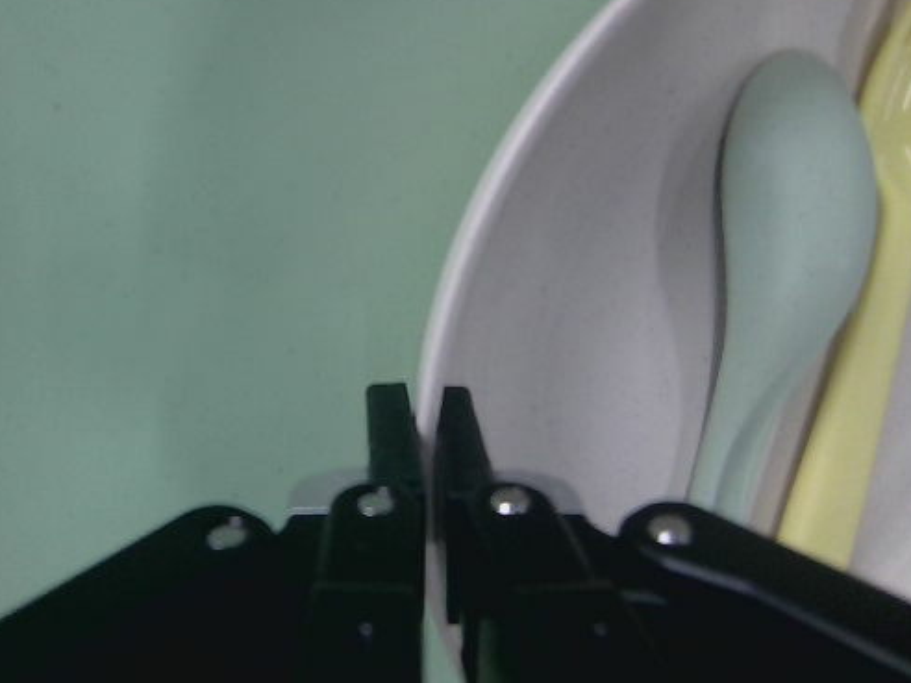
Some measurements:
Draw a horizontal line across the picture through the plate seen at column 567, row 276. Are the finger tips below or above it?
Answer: Below.
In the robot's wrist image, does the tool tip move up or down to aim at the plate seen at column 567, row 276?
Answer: Up.
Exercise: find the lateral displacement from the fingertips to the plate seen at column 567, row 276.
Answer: Right 3 centimetres.
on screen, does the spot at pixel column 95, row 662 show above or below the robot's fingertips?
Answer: Below.
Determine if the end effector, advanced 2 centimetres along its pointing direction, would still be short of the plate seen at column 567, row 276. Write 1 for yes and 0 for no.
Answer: 0
